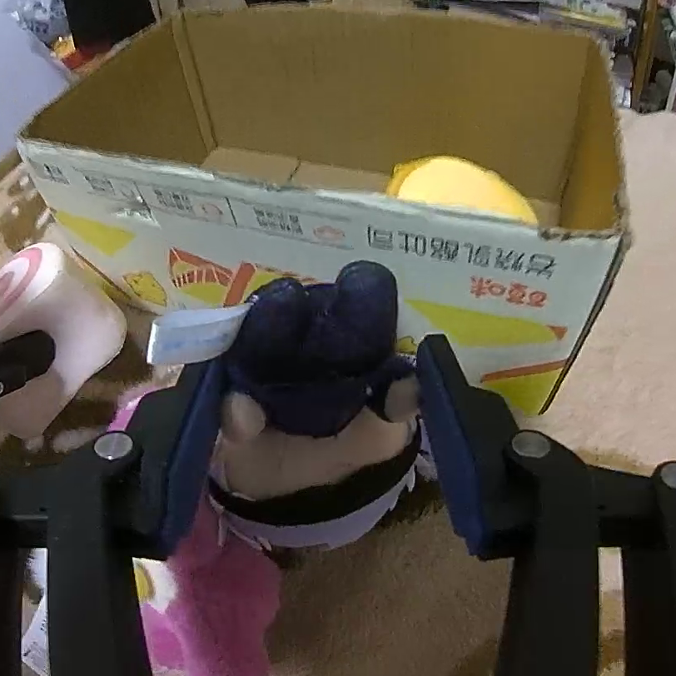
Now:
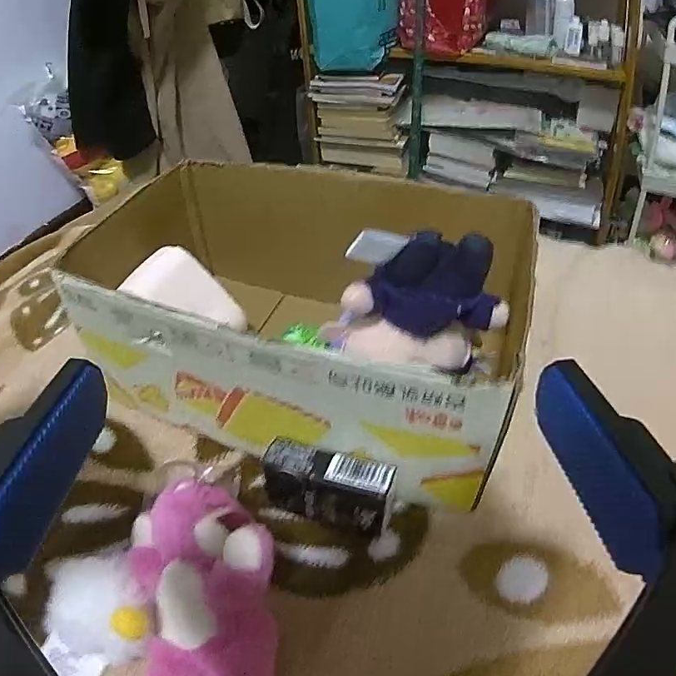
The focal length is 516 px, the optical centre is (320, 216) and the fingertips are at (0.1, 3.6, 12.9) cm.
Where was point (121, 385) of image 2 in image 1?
[110, 277]
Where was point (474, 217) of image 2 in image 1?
[530, 52]
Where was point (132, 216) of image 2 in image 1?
[115, 76]
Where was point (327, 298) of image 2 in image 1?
[352, 163]
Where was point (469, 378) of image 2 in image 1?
[561, 230]
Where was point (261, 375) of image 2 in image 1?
[276, 242]
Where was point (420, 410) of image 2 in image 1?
[490, 278]
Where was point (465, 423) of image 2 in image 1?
[550, 295]
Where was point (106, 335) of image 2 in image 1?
[83, 213]
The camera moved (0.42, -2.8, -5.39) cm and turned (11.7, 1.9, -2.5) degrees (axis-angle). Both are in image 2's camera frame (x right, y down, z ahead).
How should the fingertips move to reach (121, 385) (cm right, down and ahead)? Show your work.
In image 1: (110, 277)
Lens distortion: too large to triangulate
Estimated depth ≈ 29.0 cm
Right of the camera ≈ -12.3 cm
Down from the camera ≈ 10.5 cm
From the fingertips = (right, down, depth) - fingertips = (-12.3, 10.5, 29.0) - (0.1, 3.6, 12.9) = (-12.4, 6.9, 16.1) cm
Is that point where the fingertips would close? no
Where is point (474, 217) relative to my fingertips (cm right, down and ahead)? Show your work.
In image 1: (530, 52)
Lens distortion: too large to triangulate
Estimated depth ≈ 29.7 cm
Right of the camera ≈ 9.2 cm
Down from the camera ≈ 0.1 cm
From the fingertips = (right, down, depth) - fingertips = (9.2, 0.1, 29.7) - (0.1, 3.6, 12.9) = (9.1, -3.5, 16.8) cm
Is that point where the fingertips would close? no
